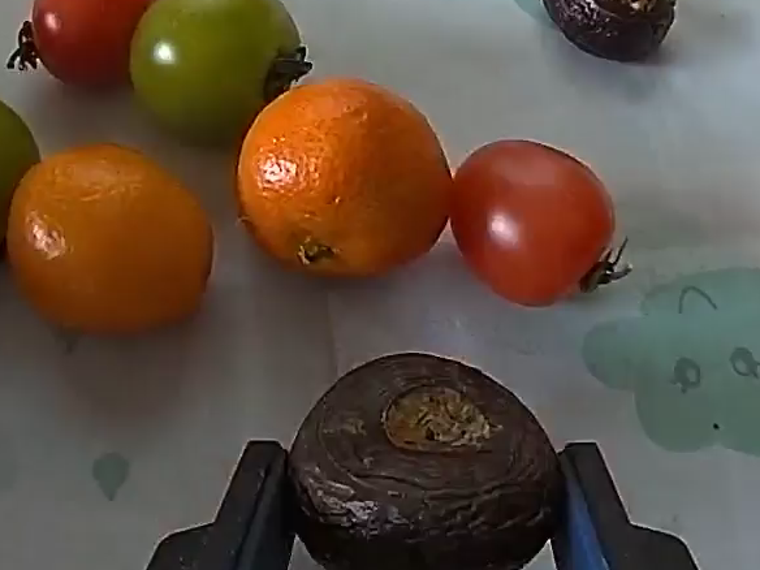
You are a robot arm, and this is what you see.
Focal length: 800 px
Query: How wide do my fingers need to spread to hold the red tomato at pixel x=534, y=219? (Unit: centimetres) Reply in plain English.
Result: The red tomato at pixel x=534, y=219 has a width of 3cm.
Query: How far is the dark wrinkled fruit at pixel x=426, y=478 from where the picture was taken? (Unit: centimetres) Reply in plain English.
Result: The estimated depth of the dark wrinkled fruit at pixel x=426, y=478 from the camera is 11cm.
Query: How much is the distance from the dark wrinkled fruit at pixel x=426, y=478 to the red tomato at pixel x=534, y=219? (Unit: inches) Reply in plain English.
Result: Measured point to point, the dark wrinkled fruit at pixel x=426, y=478 and the red tomato at pixel x=534, y=219 are 2in apart.
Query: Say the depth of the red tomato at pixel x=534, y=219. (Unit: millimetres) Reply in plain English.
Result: Along the camera's viewing axis, the red tomato at pixel x=534, y=219 is 145mm out.
